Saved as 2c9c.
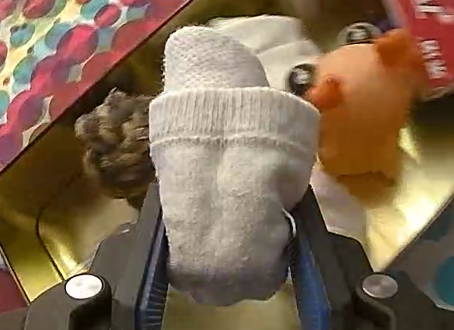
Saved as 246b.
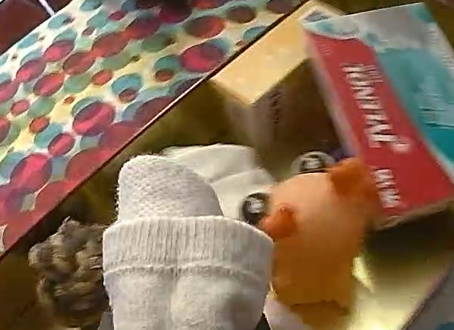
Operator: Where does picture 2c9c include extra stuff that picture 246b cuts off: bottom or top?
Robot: bottom
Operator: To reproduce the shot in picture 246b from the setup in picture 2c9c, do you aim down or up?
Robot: up
